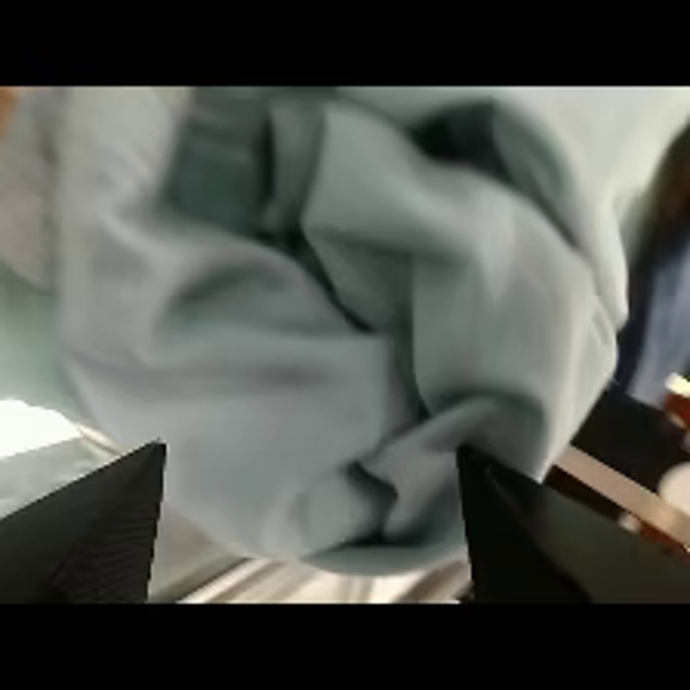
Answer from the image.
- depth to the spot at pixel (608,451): 0.54 m
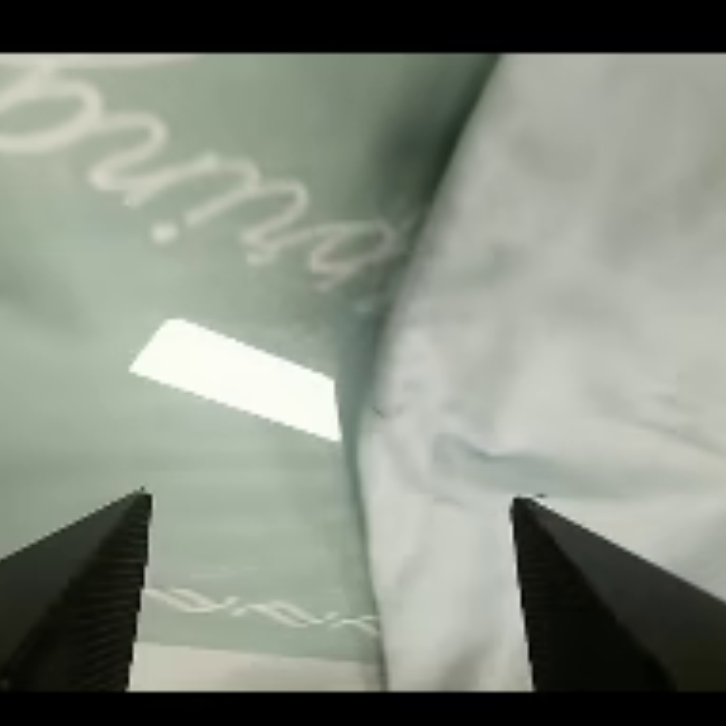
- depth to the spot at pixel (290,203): 0.18 m
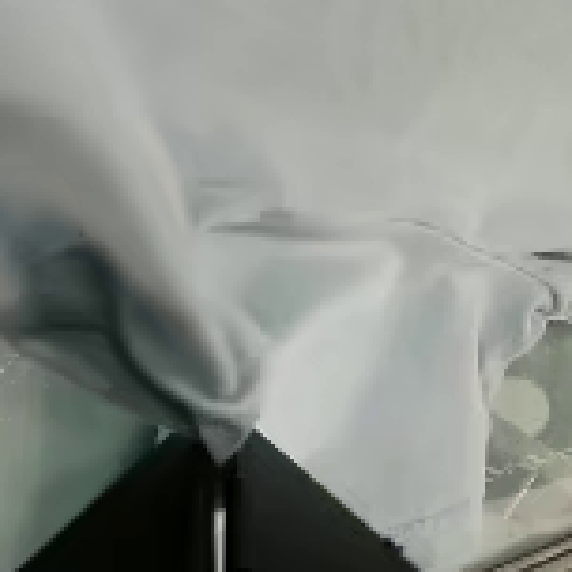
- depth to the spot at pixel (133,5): 0.14 m
